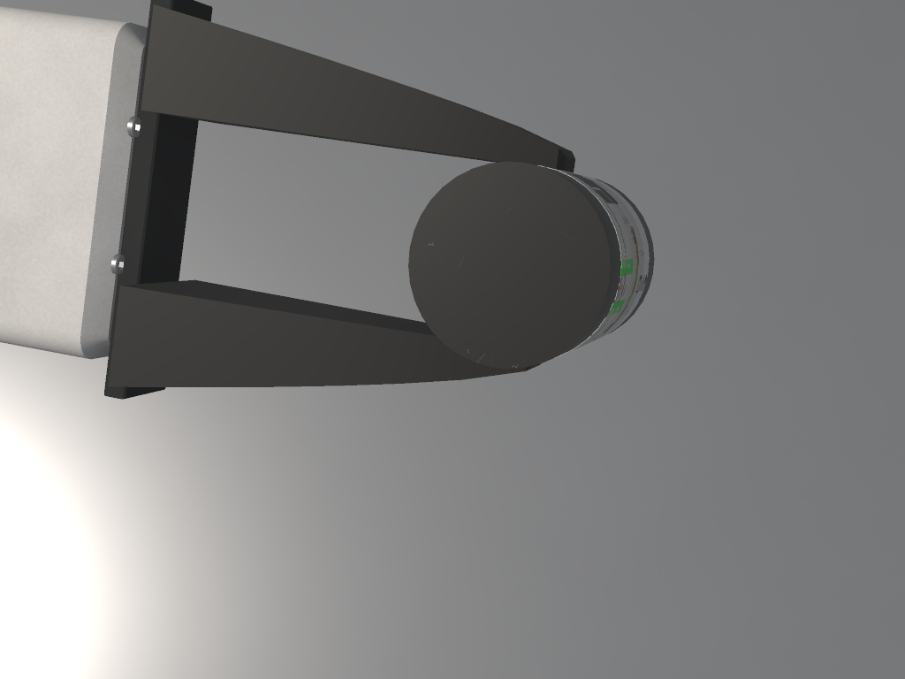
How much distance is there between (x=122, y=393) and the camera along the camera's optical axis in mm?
366

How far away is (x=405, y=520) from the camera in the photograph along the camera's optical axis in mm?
506

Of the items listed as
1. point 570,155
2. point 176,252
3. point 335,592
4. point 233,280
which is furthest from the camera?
point 233,280

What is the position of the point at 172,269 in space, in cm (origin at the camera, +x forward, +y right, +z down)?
(38.1, -7.3, -1.8)

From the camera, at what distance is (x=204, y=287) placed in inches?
14.88

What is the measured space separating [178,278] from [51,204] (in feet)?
0.13

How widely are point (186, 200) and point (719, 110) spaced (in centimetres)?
24.5

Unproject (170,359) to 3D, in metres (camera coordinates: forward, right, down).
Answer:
(0.354, -0.068, 0.005)

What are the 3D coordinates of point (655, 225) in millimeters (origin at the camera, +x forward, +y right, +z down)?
(537, 74, -42)

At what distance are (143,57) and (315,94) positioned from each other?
0.05 m

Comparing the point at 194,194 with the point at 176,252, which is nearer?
the point at 176,252

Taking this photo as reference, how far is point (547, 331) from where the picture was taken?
0.974ft

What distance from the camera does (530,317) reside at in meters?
0.30

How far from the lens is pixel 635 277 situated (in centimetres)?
33.1

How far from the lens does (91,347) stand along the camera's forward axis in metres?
0.36

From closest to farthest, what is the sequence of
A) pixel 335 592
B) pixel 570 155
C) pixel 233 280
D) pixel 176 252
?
pixel 570 155 < pixel 176 252 < pixel 335 592 < pixel 233 280

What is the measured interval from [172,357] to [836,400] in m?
0.26

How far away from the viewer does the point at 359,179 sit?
54.4 centimetres

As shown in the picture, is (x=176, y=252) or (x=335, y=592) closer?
(x=176, y=252)

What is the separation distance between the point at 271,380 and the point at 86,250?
0.188 feet

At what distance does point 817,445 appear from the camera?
20.16 inches

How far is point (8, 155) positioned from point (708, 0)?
0.30m

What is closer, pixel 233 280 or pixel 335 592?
pixel 335 592
